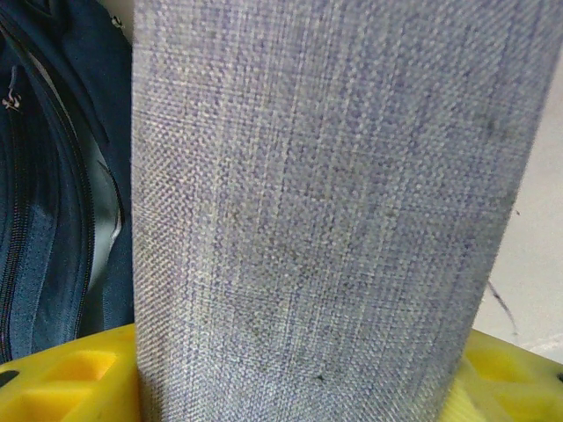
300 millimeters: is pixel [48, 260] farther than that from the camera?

No

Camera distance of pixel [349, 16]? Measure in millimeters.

It's about 53 millimeters away.

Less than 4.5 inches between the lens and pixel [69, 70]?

No

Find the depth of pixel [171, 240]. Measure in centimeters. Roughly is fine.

Depth: 6 centimeters.

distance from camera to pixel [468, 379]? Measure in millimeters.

I'd say 62 millimeters.

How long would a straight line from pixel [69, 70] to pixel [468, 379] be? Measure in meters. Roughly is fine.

About 0.22 meters.

